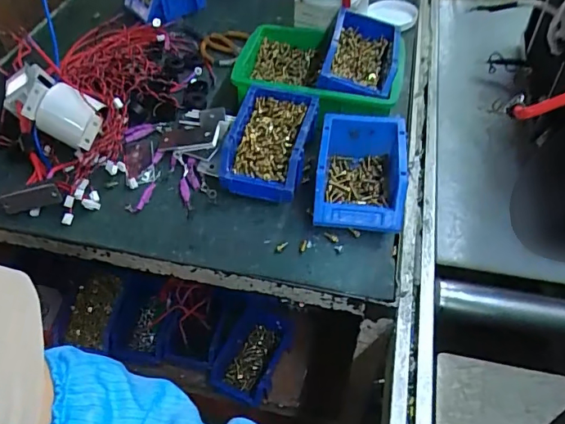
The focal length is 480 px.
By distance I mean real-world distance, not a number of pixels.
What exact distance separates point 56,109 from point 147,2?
36.1 centimetres

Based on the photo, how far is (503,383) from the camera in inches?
20.04

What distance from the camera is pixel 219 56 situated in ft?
3.006

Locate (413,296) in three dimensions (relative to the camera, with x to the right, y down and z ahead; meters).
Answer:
(0.158, 0.102, 0.586)

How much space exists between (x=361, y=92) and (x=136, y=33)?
1.693 feet

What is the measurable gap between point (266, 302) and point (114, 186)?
0.420 meters

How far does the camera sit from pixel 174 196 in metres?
0.664

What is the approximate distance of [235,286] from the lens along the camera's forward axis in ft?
1.949

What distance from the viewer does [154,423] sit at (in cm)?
30.9

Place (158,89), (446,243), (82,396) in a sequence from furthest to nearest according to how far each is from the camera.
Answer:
(158,89) > (446,243) > (82,396)

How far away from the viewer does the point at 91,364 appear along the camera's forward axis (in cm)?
29.3

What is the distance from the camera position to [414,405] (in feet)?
1.632

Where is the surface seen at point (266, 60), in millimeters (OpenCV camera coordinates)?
(-28, -266, 837)

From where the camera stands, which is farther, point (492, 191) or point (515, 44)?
point (515, 44)

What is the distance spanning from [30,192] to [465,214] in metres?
0.591

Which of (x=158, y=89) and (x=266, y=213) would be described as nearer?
(x=266, y=213)

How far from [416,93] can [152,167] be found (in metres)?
0.484

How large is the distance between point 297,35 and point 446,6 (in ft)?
1.668

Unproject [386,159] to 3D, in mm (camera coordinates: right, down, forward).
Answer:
(151, -77, 706)

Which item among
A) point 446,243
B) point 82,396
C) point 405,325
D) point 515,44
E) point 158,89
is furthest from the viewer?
point 515,44

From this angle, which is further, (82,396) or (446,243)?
(446,243)

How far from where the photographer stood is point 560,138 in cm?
67.3

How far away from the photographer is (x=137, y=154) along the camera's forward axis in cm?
74.9
